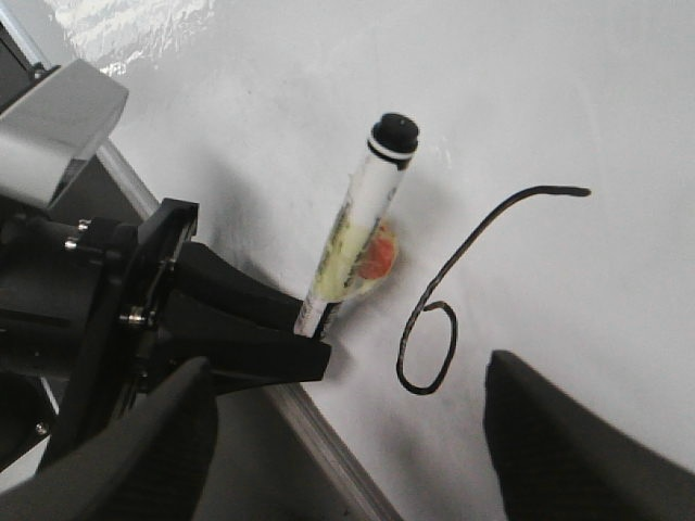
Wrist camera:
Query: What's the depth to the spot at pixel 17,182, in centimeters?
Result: About 16.8 centimeters
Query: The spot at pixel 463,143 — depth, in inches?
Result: About 8.8 inches
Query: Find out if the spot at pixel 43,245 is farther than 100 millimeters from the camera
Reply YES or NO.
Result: YES
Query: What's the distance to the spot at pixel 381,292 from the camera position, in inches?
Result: About 9.8 inches
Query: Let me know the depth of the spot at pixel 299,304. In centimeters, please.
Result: About 23.1 centimeters
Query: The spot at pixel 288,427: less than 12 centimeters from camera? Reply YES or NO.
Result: NO
